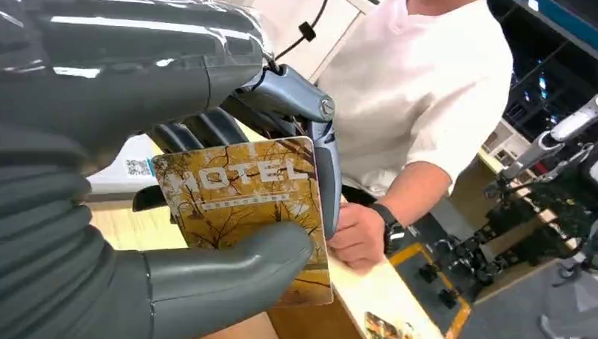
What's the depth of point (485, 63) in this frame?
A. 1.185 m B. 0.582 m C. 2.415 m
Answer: B
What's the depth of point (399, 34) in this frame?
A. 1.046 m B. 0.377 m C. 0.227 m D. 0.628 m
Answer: D
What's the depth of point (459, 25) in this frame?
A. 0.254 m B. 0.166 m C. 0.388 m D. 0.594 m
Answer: D
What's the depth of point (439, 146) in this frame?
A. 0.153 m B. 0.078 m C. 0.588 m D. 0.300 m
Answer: C
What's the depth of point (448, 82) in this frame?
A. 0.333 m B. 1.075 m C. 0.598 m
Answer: C
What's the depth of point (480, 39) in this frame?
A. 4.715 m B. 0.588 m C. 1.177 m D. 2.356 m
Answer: B
